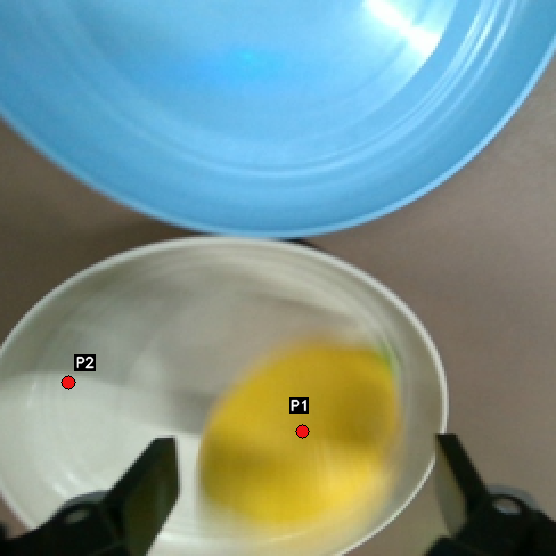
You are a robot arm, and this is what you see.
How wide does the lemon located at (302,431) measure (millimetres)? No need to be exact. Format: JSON {"value_mm": 89}
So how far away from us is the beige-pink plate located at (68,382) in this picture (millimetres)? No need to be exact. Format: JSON {"value_mm": 190}
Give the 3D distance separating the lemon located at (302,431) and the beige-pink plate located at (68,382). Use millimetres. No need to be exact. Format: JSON {"value_mm": 102}
